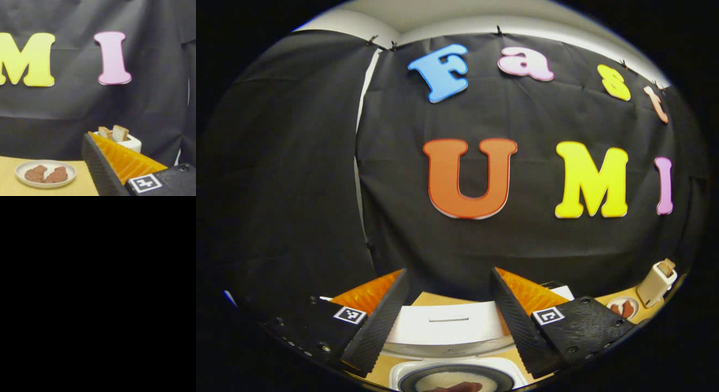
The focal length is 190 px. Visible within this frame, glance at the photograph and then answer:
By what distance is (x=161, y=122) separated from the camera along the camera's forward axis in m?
0.964

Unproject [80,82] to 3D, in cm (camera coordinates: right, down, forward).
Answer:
(-8.3, -8.4, 88.7)

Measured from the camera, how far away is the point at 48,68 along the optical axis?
34.14 inches

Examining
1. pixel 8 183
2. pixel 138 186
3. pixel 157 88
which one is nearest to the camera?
pixel 138 186

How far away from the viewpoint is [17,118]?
0.823 m

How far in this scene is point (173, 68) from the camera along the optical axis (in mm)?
970

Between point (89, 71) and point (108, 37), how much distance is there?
23.3cm

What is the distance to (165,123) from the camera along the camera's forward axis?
3.171 feet

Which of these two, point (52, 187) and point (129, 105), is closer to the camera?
point (52, 187)

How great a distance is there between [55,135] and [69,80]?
1.009 feet

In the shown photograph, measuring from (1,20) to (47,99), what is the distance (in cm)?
53.8

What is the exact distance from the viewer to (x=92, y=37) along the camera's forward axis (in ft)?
3.004

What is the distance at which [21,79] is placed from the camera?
0.840 metres

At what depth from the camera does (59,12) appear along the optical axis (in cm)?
88.1

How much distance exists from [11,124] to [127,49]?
71.8 cm

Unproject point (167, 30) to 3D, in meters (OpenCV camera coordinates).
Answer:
(0.442, -0.413, 0.991)

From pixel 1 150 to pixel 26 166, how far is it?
0.923 feet

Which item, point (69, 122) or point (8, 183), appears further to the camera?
point (69, 122)

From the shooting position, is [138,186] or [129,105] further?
[129,105]

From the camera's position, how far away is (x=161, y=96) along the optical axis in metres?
0.962

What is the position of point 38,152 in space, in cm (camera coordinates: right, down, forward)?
(-26.8, 31.1, 84.8)

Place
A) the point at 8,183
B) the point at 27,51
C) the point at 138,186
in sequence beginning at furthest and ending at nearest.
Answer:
the point at 27,51
the point at 8,183
the point at 138,186

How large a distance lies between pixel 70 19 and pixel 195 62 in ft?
2.414
